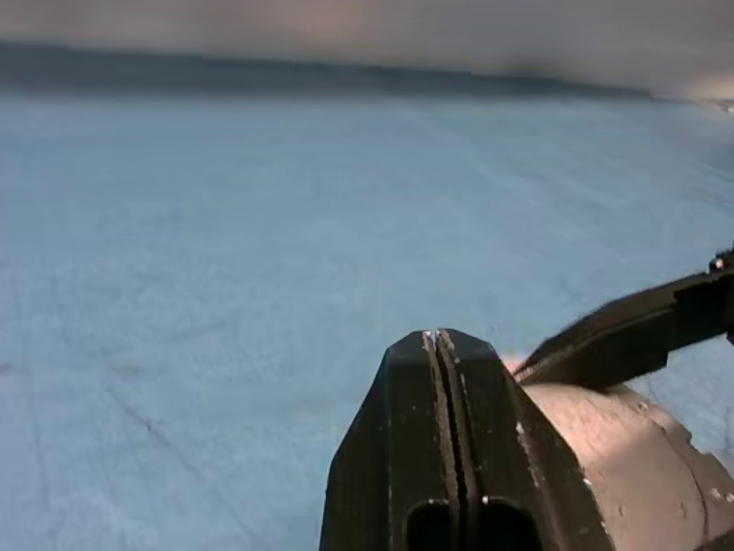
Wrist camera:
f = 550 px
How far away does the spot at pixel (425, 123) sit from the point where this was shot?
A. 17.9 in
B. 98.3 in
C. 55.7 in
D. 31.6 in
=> A
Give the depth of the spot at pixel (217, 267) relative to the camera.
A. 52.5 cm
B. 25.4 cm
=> B
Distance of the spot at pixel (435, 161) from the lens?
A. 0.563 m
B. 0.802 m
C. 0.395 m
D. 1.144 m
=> C
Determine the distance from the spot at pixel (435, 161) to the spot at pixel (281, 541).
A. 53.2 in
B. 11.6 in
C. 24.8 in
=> B
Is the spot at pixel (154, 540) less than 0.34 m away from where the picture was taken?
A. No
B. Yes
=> B
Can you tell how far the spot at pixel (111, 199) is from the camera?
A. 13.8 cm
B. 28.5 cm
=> B
